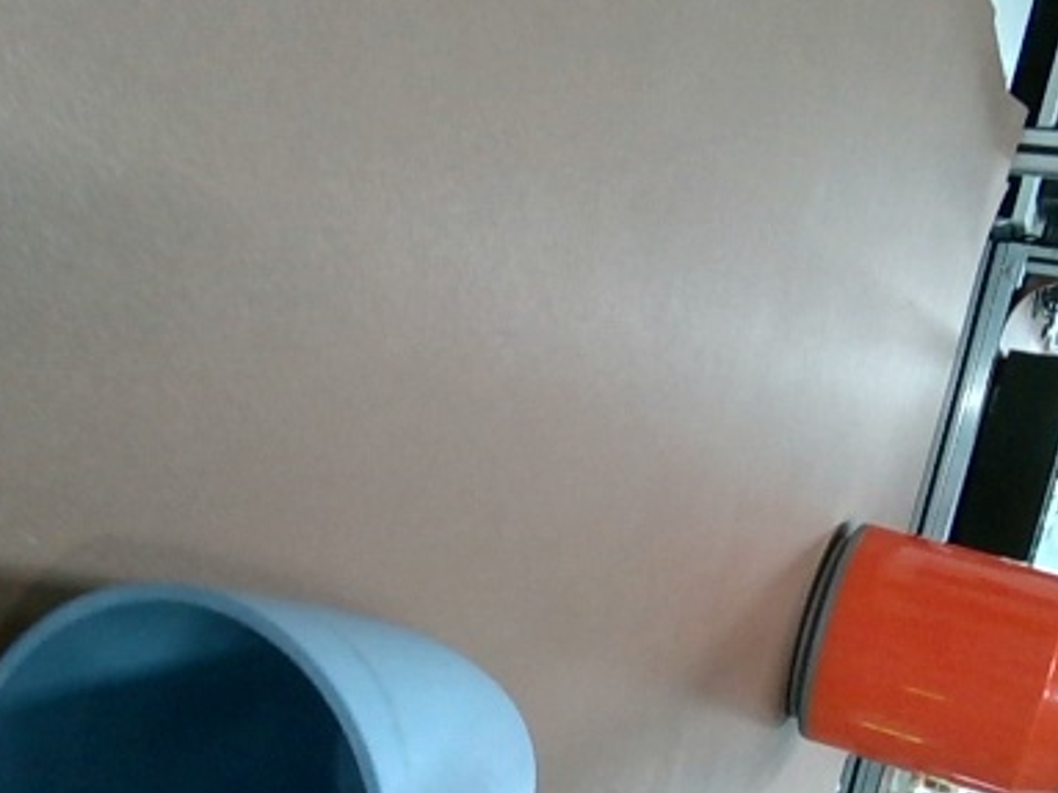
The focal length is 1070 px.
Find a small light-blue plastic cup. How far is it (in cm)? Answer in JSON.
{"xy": [164, 728], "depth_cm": 20.3}
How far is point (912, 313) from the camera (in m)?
0.863
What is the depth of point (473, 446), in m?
0.297
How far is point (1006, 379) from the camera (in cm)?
163.9
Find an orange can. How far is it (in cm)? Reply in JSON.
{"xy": [954, 664], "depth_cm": 73.2}
